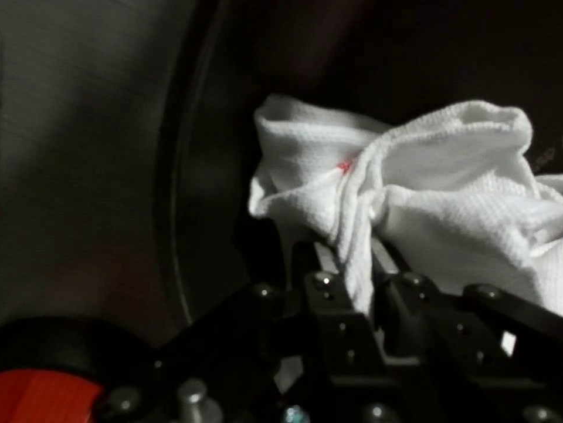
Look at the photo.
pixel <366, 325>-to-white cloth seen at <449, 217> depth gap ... 46 mm
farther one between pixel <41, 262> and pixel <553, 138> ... Pixel <41, 262>
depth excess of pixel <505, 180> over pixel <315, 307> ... 44 mm
